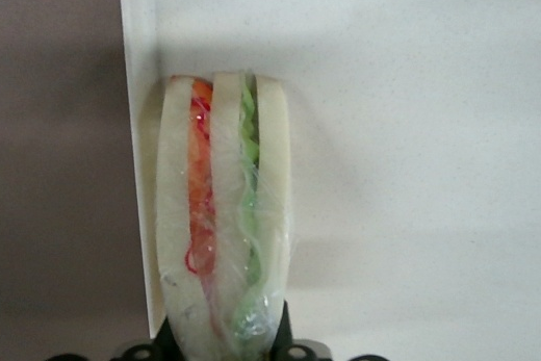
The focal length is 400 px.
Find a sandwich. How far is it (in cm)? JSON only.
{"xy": [222, 217], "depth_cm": 13.2}
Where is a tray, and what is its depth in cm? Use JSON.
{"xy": [426, 144], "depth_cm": 18.3}
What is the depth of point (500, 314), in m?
0.217
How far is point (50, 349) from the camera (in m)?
0.246
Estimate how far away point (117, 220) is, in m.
0.208
